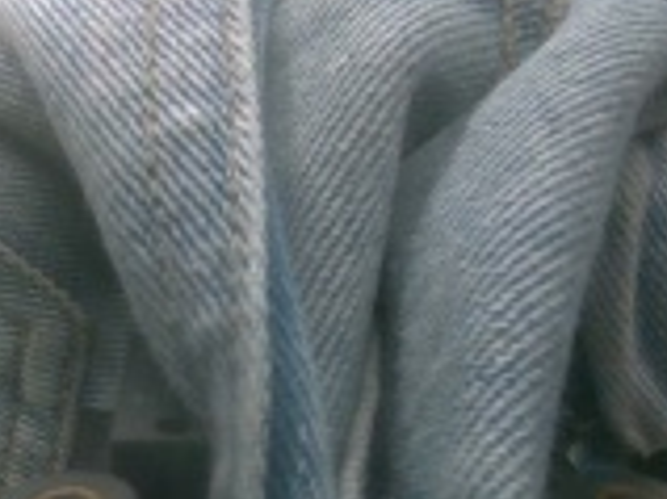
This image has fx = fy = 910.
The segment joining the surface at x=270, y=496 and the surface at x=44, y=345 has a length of 3.2 centimetres.
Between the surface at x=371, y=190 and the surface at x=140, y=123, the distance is 2.2 centimetres.
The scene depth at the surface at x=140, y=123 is 8.0 centimetres.
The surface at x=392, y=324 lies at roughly 8.6 centimetres from the camera.
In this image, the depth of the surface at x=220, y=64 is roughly 8.2 centimetres.
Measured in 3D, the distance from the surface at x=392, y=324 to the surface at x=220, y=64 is 2.8 centimetres.
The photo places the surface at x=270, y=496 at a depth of 7.6 centimetres.
